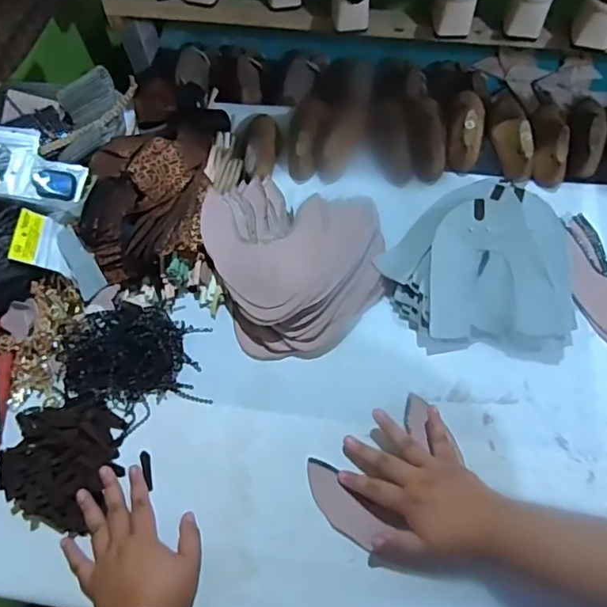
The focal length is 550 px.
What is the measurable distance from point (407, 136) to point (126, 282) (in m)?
0.429

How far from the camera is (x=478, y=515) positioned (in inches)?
20.39

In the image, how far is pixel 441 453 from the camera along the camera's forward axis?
596 mm

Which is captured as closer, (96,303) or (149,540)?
(149,540)

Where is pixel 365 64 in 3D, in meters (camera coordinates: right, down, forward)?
(0.118, -0.461, 1.050)

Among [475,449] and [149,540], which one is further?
[475,449]

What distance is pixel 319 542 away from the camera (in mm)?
583

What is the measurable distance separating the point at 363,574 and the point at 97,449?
0.313 metres

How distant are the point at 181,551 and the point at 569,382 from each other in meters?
0.468

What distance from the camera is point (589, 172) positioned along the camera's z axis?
754mm

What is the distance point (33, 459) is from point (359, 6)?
681 millimetres

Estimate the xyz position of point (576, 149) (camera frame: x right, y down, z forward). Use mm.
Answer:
(360, -204, 742)

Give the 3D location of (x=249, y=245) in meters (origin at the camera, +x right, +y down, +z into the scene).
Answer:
(-0.068, -0.073, 0.685)

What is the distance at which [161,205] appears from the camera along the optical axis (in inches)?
26.64

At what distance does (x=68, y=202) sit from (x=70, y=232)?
0.046 meters

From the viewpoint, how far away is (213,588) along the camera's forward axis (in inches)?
21.84

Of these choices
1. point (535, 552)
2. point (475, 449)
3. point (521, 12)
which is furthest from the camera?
point (521, 12)

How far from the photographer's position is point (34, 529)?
59.2 cm

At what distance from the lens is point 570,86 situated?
102.2cm

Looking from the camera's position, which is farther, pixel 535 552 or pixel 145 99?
pixel 145 99

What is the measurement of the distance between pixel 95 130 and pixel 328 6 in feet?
1.194

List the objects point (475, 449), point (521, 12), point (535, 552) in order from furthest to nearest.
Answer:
point (521, 12) > point (475, 449) > point (535, 552)

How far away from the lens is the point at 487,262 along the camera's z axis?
66.7cm
